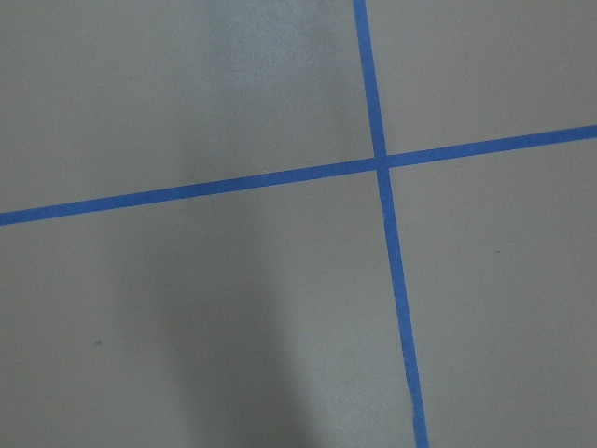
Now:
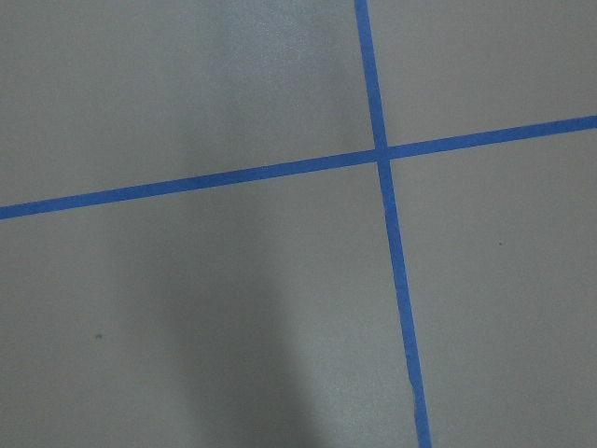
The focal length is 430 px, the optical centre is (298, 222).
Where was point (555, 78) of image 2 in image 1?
[553, 89]
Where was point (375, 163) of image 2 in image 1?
[374, 172]
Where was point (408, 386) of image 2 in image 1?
[406, 394]
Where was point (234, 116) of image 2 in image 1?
[235, 124]
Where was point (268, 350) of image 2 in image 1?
[267, 357]
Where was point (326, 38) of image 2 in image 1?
[326, 47]
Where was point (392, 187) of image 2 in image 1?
[391, 195]
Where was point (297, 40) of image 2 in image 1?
[297, 49]
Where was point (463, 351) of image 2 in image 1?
[461, 359]
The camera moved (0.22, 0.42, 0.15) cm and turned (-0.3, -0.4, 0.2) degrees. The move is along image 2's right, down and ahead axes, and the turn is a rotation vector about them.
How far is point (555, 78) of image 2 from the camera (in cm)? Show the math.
In image 1: (553, 89)
Lens distortion: small
Corrected for the turn = (553, 89) rotated by (0.3, 0.4, -0.2) degrees = (557, 85)
Shift in y = 85 - 78 = 7 px, too small to triangulate
Depth by eye ≈ 33.5 cm
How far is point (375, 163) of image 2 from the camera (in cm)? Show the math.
In image 1: (374, 172)
Lens distortion: small
Corrected for the turn = (374, 172) rotated by (0.3, 0.4, -0.2) degrees = (377, 169)
Shift in y = 169 - 163 = 6 px, too small to triangulate
Depth by eye ≈ 34.0 cm
